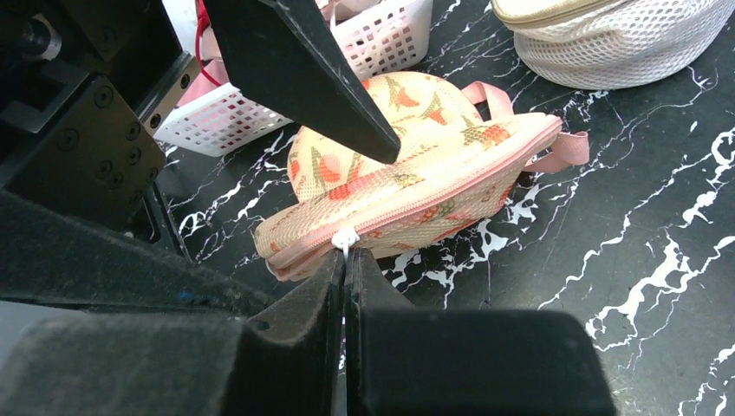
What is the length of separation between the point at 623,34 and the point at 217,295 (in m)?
0.291

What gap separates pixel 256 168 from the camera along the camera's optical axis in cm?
42.0

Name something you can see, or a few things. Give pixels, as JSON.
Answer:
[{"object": "pink strap", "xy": [564, 152]}]

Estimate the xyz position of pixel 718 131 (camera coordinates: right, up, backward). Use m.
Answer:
(0.258, 0.059, -0.274)

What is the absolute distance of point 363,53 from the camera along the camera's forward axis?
13.70 inches

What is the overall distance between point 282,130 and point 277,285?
7.14 inches

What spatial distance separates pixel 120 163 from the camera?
0.118m

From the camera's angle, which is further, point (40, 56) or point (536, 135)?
point (536, 135)

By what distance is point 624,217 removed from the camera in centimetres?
27.2

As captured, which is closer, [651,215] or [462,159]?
[462,159]

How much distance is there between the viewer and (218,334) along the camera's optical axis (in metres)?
0.032

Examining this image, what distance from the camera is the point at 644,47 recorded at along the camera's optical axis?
0.250 metres

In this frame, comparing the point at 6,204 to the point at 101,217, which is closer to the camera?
the point at 6,204

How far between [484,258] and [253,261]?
8.60 inches

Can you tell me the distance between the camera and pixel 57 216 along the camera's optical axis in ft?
0.240

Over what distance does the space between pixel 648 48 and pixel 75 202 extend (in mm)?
328

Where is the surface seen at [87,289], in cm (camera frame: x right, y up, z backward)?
(-5.7, -1.6, -7.6)

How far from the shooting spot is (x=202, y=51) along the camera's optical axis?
410 millimetres
